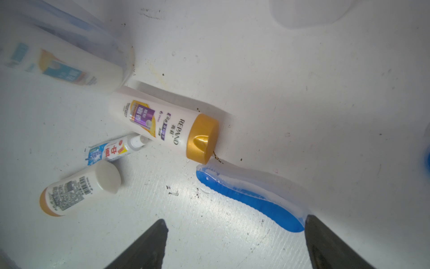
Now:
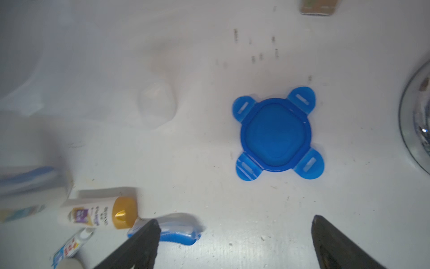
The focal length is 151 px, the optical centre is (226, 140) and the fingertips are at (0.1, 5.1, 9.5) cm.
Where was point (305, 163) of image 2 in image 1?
out of view
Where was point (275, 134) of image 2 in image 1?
out of view
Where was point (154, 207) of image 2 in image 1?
[244, 151]
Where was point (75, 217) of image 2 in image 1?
[133, 114]
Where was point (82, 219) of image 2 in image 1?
[143, 121]
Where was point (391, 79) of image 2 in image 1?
out of view
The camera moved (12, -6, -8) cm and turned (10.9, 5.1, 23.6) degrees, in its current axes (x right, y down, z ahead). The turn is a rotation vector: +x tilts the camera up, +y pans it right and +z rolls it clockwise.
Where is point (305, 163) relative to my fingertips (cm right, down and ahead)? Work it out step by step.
In image 1: out of view, so can't triangulate
Depth ≈ 17.9 cm
Right of the camera ≈ 9.3 cm
Down from the camera ≈ 2.5 cm
Offset = (right, down, depth) − fingertips = (9.3, 2.5, 17.9) − (0.1, 5.1, 9.5) = (9.2, -2.6, 8.4) cm
Between the fingers? no
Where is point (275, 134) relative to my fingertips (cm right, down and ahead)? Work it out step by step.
In image 1: out of view, so can't triangulate
Depth ≈ 18.8 cm
Right of the camera = (x − centre x) × depth ÷ focal length = (275 − 226) × 18.8 ÷ 151 = 6.1 cm
Down from the camera = (y − centre y) × depth ÷ focal length = (134 − 140) × 18.8 ÷ 151 = -0.7 cm
Offset = (right, down, depth) − fingertips = (6.1, -0.7, 18.8) − (0.1, 5.1, 9.5) = (6.0, -5.8, 9.3) cm
Between the fingers? no
